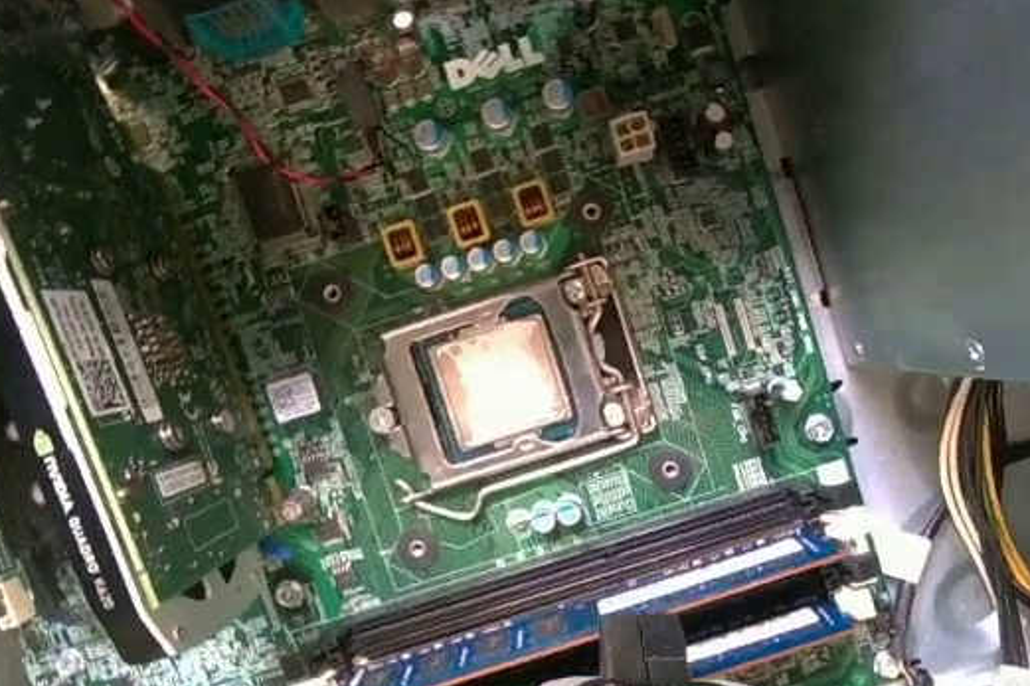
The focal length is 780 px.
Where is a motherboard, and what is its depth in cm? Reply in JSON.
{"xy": [400, 275], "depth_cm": 21.5}
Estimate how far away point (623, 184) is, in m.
0.214
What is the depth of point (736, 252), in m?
0.216
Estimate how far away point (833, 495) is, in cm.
20.3
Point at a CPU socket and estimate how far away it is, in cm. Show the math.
Location: (515, 388)
Opposite edges: (387, 440), (634, 349)
Size in pixels = √((634 - 387)² + (440 - 349)²) = 263 px
Actual size ≈ 7.3 cm
Depth = focal length · actual size / size in pixels = 780 · 7.3 / 263 = 21.7 cm
